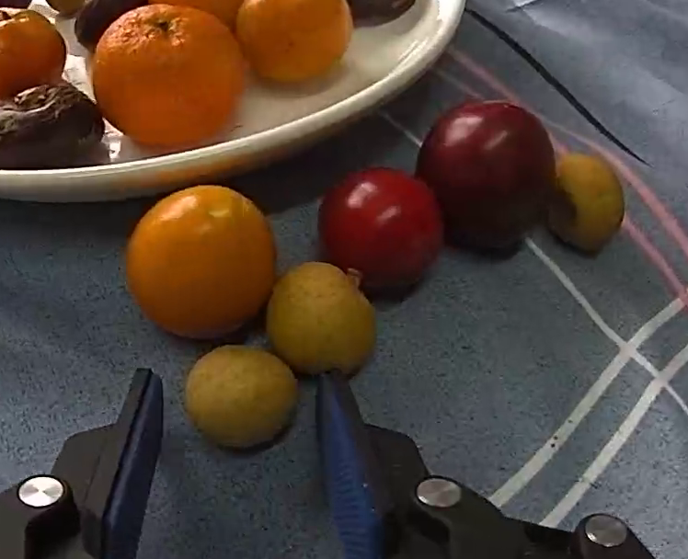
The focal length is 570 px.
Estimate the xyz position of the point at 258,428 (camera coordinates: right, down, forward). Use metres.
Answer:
(-0.017, 0.032, 0.116)

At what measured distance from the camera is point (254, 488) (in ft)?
0.393

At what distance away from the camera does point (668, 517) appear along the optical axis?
0.116m

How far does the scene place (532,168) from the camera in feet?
0.456

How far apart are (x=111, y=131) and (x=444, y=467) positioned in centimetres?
13.4

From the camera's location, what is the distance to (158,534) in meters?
0.111

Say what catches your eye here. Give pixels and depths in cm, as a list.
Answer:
- small yellow fruit [242, 396]: 11.3 cm
- white plate [429, 47]: 15.7 cm
- dark red plum [487, 173]: 13.7 cm
- red fruit [382, 227]: 13.2 cm

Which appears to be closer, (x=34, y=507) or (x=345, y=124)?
(x=34, y=507)

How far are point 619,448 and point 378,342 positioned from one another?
7.0cm

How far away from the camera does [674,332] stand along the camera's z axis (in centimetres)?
15.0

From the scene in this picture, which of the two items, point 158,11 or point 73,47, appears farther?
point 73,47

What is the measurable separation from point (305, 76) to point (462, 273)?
0.079 m

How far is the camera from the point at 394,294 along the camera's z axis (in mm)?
150

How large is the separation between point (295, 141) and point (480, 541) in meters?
0.100

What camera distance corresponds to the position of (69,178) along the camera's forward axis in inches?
4.69

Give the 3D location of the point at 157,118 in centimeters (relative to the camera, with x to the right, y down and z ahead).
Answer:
(-5.1, -4.5, 14.6)

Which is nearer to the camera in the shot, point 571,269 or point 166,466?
point 166,466

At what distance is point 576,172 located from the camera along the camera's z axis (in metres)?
0.151
